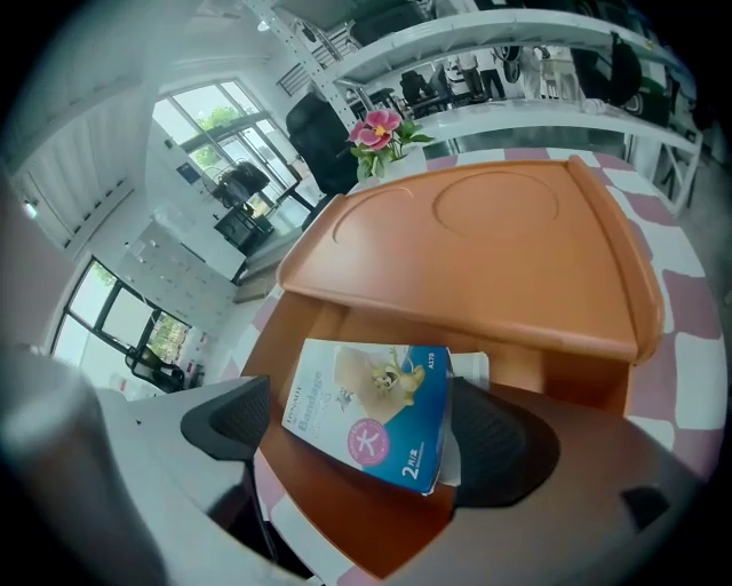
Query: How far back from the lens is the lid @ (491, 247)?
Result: 3.0in
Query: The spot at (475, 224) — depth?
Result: 3.4in
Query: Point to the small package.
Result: (373, 401)
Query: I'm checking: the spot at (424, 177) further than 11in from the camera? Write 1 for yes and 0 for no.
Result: 0
